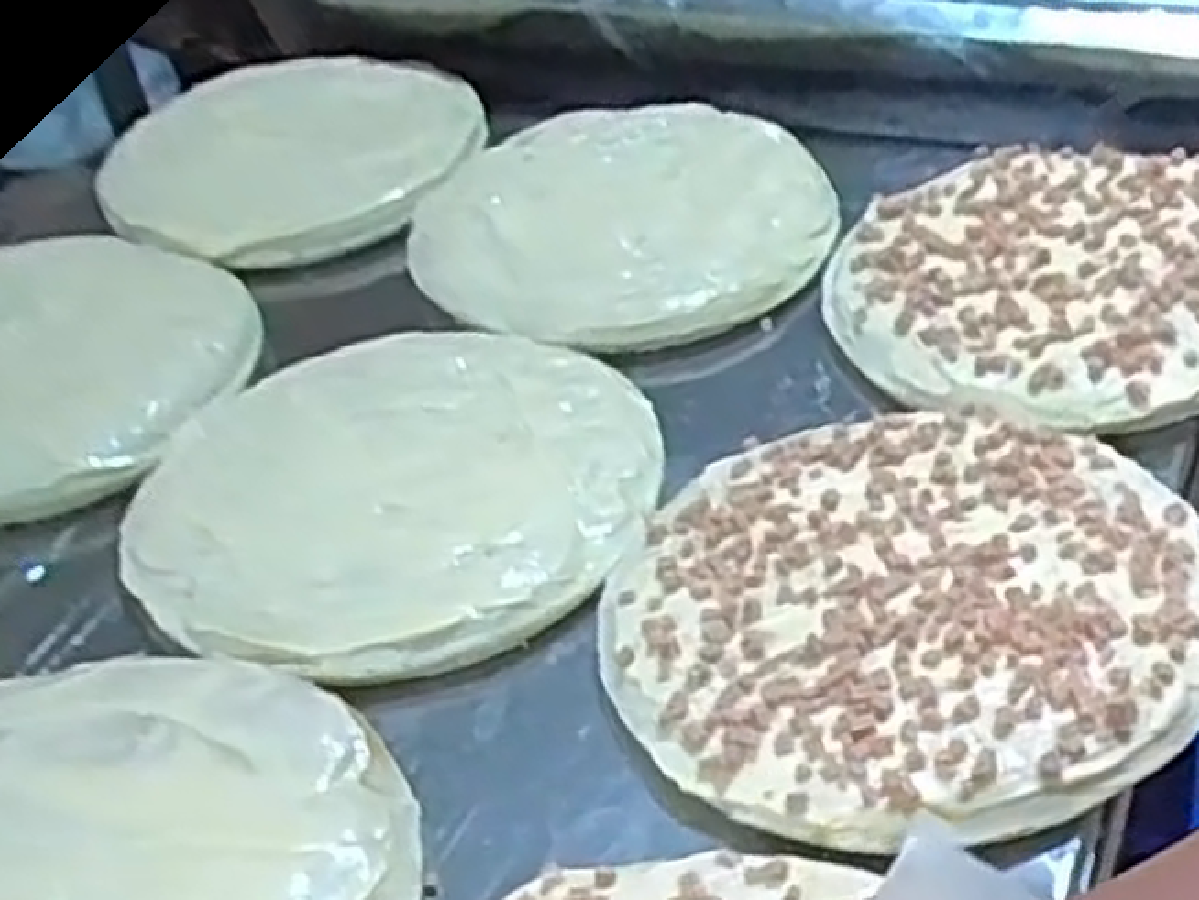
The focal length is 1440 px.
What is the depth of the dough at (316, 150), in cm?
73.3
